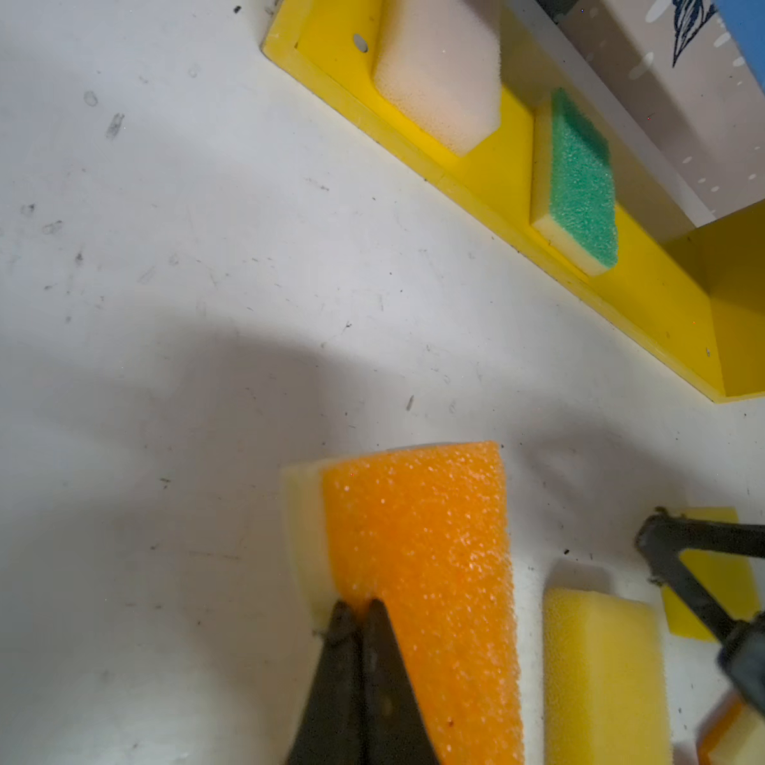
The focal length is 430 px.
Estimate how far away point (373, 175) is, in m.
0.23
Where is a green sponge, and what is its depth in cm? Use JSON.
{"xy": [573, 179], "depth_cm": 29.5}
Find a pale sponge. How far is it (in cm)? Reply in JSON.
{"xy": [437, 57], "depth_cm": 22.1}
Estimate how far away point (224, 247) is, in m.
0.17
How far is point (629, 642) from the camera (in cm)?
22.3
